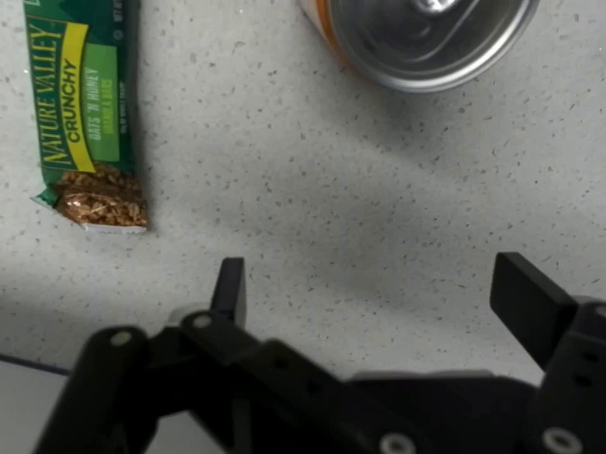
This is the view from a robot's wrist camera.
Taking the green Nature Valley bar at (83,113) as the reference, the surface at (152,326) is farther away by 4 inches.
The estimated depth of the surface at (111,367) from the camera is 4 inches.
The surface at (220,237) is at a depth of 11 inches.
